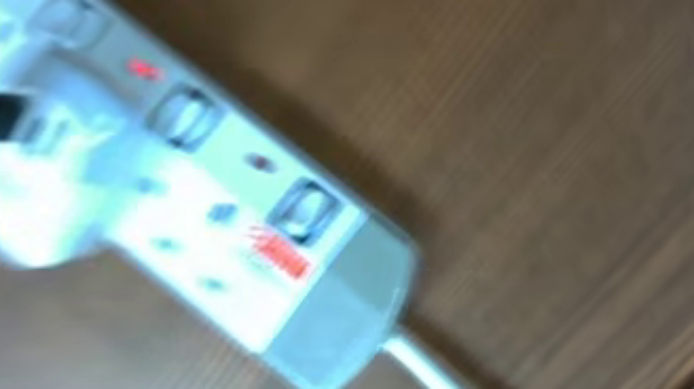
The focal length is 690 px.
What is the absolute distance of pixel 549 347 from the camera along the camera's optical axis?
24.4 cm

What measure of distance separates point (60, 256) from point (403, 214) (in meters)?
0.120

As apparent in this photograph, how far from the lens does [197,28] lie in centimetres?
26.9

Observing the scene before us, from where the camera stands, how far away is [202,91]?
0.823ft

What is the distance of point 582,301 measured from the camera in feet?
0.788

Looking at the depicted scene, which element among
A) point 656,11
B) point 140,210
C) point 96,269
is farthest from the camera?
point 96,269

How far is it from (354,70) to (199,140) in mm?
61

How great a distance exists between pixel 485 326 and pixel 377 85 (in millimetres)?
97

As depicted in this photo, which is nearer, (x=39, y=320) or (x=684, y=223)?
(x=684, y=223)

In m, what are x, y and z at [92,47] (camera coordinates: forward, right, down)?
(0.254, -0.089, -0.051)

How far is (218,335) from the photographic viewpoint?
0.911 ft

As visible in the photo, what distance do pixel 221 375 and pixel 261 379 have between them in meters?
0.017

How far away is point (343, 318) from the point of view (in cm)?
23.9

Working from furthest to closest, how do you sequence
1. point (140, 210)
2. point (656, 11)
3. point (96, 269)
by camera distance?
point (96, 269) > point (140, 210) > point (656, 11)

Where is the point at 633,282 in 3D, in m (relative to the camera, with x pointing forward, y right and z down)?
(0.235, 0.102, 0.031)

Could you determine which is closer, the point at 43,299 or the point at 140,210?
the point at 140,210

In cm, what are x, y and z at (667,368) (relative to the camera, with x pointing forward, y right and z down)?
(23.4, 11.5, 6.3)

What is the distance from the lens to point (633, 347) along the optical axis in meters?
0.237

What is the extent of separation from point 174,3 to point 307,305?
0.413 ft

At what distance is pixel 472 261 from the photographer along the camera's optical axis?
0.249 metres

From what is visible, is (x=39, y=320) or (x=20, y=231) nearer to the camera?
(x=20, y=231)

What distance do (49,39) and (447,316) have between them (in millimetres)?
174

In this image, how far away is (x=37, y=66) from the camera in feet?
0.733
